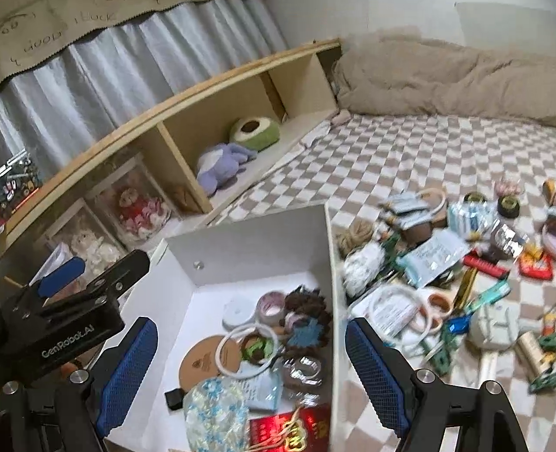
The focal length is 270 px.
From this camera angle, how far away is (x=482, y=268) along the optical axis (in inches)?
11.76

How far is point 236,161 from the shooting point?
721mm

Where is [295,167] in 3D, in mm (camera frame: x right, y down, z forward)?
(50, -159, 727)

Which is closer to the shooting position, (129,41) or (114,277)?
(114,277)

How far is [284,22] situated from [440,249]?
1359mm

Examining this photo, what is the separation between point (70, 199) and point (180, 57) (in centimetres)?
66.9

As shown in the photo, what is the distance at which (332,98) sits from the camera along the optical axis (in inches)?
37.99

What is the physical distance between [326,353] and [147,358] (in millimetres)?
220

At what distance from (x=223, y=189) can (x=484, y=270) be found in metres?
0.63

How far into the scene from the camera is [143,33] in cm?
69.4

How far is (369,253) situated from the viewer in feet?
1.14

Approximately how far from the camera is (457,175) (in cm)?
48.9

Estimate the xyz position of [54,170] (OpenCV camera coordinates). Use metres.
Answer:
(-0.624, -0.176, 0.559)

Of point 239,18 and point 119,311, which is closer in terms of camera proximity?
point 119,311

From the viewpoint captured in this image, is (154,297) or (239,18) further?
(239,18)

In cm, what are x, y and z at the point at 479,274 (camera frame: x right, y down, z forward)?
(29.2, 6.0, 30.2)

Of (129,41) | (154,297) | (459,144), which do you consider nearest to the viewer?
(154,297)

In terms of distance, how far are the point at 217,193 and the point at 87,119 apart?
48.8cm

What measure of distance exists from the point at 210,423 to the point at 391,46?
112.9 cm

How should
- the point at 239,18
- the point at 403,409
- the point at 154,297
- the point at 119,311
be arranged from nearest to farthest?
the point at 403,409 → the point at 119,311 → the point at 154,297 → the point at 239,18

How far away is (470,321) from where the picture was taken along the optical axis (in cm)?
23.5

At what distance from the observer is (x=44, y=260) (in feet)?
1.37

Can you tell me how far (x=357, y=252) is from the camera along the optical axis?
13.88 inches
